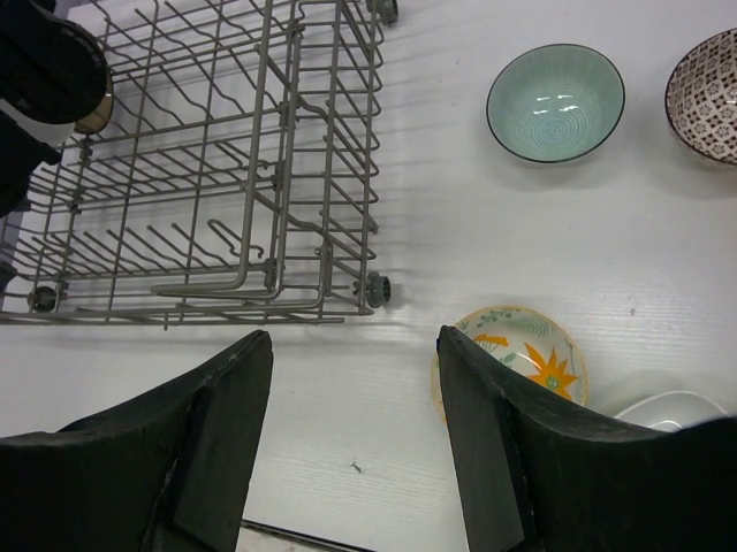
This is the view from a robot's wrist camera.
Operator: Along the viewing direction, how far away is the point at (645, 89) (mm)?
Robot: 419 millimeters
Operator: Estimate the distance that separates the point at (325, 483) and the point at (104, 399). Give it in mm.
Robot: 304 millimeters
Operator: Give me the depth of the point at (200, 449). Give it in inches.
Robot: 3.4 inches
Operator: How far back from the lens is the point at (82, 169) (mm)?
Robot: 591 millimeters
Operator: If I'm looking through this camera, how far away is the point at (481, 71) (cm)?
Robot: 47.5 centimeters
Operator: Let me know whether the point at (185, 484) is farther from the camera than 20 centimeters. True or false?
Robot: false
